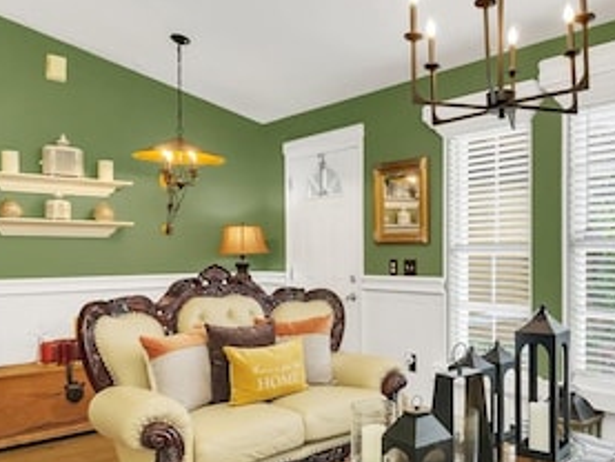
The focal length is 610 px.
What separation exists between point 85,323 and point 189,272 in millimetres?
2770

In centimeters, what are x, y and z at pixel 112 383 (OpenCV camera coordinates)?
(-90, 74, 306)

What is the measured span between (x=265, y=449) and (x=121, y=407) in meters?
0.65

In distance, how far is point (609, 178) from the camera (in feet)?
10.7

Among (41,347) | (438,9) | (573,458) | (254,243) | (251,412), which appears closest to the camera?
(573,458)

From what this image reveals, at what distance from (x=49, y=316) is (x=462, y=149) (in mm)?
3355

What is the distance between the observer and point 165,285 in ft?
18.6

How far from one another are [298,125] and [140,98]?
1.31 meters

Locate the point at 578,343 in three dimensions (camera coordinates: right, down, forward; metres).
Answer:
(1.59, 0.66, 3.35)

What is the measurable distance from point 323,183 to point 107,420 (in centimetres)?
308

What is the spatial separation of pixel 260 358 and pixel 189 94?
11.1 feet

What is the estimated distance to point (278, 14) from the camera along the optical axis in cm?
412

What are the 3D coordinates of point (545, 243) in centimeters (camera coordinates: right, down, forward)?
(144, 7, 354)

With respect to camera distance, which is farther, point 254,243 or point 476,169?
point 254,243

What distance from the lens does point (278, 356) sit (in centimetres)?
324

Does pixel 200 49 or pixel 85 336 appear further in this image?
pixel 200 49

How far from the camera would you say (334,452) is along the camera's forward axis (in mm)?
3059

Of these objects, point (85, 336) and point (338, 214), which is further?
point (338, 214)

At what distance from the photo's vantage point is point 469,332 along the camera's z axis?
4.08 metres

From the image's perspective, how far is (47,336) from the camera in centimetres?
501

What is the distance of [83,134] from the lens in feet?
17.5

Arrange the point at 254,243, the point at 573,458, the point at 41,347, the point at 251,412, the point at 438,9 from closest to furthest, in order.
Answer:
the point at 573,458 → the point at 251,412 → the point at 438,9 → the point at 41,347 → the point at 254,243

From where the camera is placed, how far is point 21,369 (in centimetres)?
452
